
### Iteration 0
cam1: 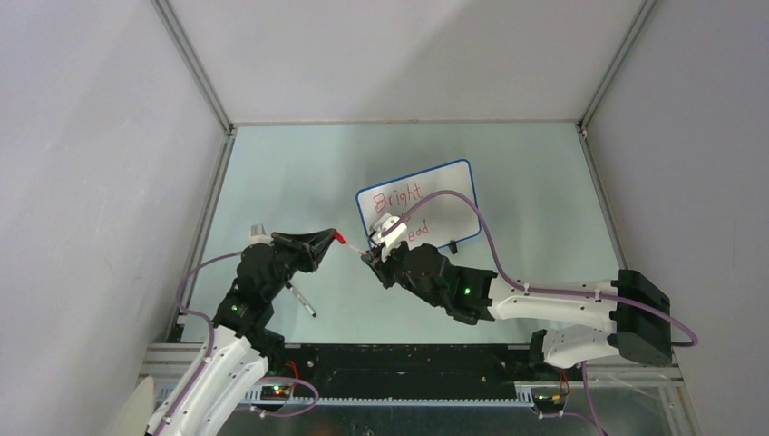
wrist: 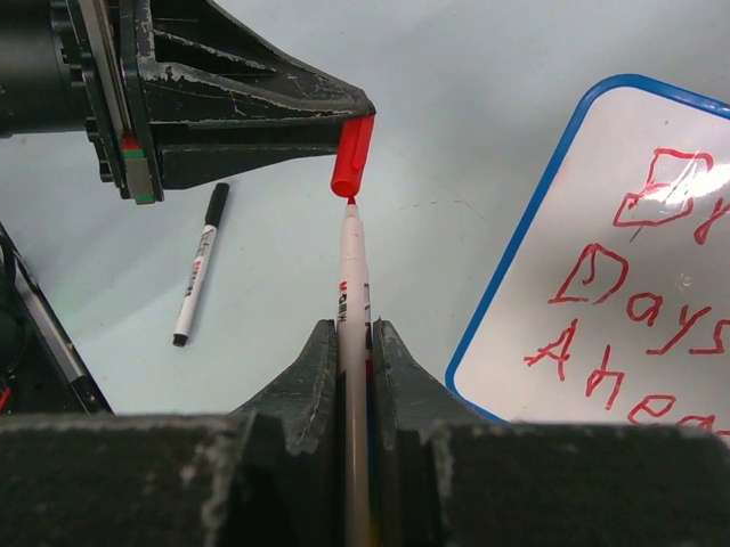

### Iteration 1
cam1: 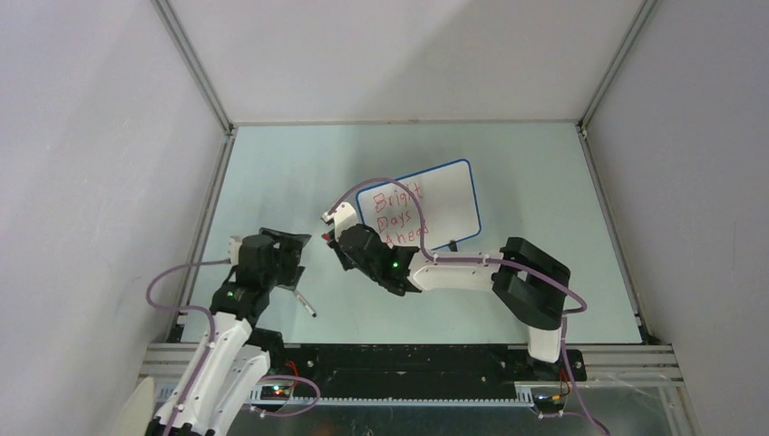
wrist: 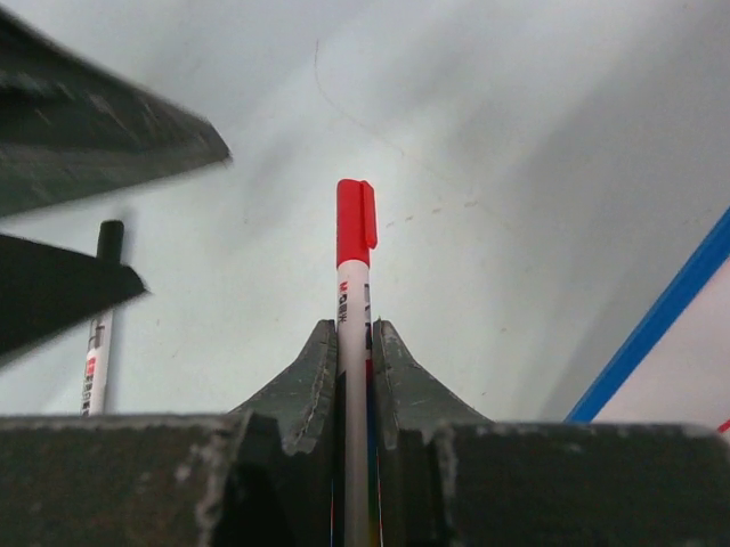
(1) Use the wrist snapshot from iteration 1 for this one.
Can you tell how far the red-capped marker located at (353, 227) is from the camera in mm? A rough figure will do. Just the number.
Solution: 159
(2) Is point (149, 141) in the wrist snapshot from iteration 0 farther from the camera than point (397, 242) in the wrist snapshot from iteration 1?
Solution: nope
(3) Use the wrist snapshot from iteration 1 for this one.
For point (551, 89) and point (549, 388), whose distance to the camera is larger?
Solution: point (551, 89)
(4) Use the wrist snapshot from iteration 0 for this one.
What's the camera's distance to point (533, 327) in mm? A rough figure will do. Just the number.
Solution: 278
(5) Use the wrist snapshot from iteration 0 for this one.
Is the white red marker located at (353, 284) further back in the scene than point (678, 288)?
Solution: nope
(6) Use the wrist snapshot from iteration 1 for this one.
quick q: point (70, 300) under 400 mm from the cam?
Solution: yep
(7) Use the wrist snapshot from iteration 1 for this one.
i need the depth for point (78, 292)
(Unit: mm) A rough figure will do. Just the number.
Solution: 173
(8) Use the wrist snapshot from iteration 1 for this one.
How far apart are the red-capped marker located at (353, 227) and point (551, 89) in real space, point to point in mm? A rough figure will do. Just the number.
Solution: 197
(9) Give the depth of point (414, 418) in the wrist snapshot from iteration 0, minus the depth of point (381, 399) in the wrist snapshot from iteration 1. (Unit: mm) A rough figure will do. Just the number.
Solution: -22
